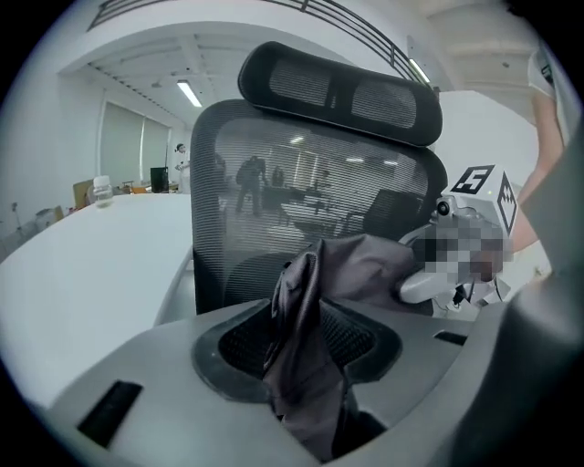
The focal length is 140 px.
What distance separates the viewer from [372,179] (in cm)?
22.6

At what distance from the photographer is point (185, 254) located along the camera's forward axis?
172 millimetres

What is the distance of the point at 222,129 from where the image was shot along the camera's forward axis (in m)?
0.187

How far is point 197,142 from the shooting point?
7.29 inches

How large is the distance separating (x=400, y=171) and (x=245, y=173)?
0.289 metres

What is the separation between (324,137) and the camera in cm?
20.8

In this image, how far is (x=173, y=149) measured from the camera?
3.402 metres

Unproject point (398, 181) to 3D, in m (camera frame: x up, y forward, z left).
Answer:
(0.103, 0.223, -0.210)

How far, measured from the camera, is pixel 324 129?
204mm

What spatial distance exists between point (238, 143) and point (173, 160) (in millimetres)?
5582

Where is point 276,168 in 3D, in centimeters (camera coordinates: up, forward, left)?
(10.8, 21.5, 2.5)

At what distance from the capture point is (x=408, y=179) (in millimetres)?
218

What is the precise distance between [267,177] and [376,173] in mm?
199

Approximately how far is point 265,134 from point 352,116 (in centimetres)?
15.7

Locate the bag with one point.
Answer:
(307, 347)
